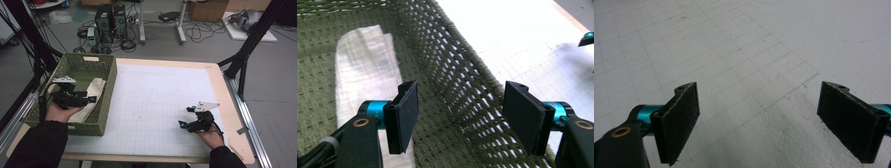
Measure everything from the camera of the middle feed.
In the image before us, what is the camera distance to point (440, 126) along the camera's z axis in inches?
8.50

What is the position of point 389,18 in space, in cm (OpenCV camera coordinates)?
(-10.8, -12.5, 29.5)

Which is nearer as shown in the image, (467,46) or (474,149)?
(467,46)

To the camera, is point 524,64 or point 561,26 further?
point 561,26

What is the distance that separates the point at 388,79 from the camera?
211 millimetres

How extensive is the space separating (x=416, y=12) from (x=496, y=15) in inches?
11.10

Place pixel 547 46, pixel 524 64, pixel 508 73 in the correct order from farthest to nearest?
pixel 547 46, pixel 524 64, pixel 508 73

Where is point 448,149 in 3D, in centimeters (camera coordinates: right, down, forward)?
(0.4, 8.7, 20.3)

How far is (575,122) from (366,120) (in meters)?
0.09

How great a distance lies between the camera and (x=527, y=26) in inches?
16.61

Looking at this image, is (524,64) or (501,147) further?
(524,64)

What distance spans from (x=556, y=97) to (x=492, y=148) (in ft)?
0.77

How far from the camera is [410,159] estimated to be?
0.563 feet

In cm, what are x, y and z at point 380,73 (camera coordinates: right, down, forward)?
(-8.9, -1.5, 21.2)

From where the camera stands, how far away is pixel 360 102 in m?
0.19

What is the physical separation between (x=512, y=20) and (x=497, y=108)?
36.4 cm

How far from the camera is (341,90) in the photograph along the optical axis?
192 mm

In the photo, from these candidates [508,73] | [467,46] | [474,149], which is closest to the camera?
[467,46]

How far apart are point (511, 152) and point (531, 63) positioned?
0.27m

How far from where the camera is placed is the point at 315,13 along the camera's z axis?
10.06 inches

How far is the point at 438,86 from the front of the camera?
22.9cm

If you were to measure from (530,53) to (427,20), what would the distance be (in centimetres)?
28.7

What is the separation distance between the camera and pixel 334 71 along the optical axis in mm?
219
